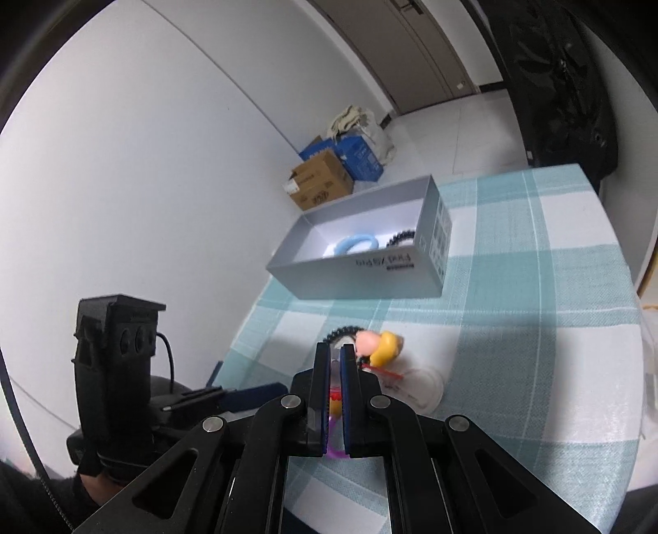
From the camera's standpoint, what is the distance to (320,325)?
0.263 meters

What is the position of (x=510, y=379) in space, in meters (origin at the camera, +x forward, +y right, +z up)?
(0.123, 0.109, -0.059)

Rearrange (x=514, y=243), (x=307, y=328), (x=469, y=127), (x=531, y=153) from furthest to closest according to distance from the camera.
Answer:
(x=469, y=127) → (x=531, y=153) → (x=307, y=328) → (x=514, y=243)

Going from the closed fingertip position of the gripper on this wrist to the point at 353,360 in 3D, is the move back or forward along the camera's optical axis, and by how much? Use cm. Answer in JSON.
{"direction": "back", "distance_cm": 2.5}

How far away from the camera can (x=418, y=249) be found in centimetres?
16.6

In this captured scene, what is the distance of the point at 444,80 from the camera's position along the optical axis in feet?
4.969

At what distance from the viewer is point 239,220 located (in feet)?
3.463

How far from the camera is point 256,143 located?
1.090 metres

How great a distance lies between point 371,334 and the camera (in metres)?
0.188

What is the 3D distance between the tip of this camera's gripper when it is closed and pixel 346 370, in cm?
3.2

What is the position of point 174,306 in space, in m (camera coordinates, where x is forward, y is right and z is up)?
(0.856, -0.636, -0.084)

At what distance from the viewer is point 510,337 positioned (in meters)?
0.139

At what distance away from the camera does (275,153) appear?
3.849 feet

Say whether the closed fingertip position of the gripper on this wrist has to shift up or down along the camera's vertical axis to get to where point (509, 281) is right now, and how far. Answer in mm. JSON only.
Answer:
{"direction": "up", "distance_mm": 40}

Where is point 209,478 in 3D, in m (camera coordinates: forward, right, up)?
(0.044, -0.032, -0.049)

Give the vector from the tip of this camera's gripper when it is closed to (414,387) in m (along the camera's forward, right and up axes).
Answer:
(0.032, 0.054, -0.035)

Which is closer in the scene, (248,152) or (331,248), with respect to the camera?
(331,248)

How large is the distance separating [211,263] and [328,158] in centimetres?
68.9

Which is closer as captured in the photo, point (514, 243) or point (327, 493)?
point (327, 493)

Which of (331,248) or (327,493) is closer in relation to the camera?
(327,493)

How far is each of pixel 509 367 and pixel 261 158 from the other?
1.300 meters

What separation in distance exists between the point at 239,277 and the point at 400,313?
983 mm

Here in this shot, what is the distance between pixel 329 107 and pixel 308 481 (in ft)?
6.312

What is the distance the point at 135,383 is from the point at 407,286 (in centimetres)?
21.5

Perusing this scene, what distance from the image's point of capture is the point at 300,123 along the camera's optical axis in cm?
128.3

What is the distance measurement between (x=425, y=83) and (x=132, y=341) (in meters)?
2.562

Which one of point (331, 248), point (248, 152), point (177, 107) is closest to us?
point (331, 248)
